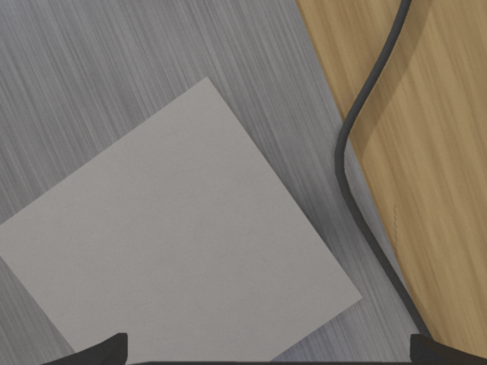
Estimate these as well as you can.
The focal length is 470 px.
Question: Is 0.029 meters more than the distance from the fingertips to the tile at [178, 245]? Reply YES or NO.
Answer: NO.

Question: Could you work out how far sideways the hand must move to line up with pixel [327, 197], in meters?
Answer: right 0.027

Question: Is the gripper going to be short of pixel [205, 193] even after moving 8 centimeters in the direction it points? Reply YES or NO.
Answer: NO.

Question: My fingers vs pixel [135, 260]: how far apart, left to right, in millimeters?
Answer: left 51

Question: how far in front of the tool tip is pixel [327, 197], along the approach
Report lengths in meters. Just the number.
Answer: 0.055

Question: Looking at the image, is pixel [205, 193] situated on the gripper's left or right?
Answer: left

